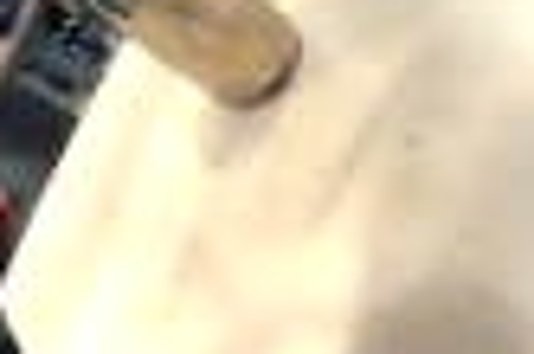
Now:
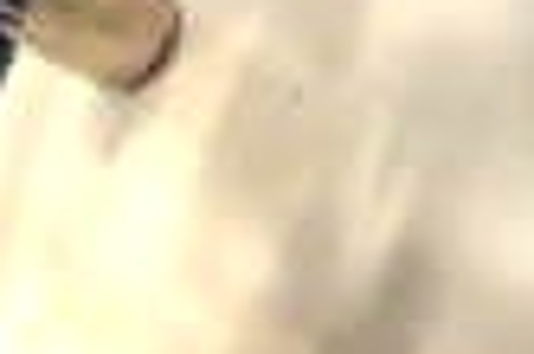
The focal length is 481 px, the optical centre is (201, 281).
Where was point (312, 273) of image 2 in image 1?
[395, 297]
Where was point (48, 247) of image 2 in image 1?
[142, 239]
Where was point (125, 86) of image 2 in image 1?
[239, 102]
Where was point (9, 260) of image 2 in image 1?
[99, 245]
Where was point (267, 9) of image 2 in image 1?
[382, 50]
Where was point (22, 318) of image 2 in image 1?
[109, 301]
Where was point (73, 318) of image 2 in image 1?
[163, 307]
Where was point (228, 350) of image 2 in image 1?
out of view
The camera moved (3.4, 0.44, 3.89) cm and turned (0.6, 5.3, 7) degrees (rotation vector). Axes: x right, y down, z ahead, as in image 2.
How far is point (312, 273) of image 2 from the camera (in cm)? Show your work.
Same point in image 1: (395, 297)
Lens distortion: too large to triangulate
Estimated depth ≈ 24.8 cm
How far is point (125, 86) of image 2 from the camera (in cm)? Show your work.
Same point in image 1: (239, 102)
Lens distortion: too large to triangulate
Estimated depth ≈ 38.8 cm
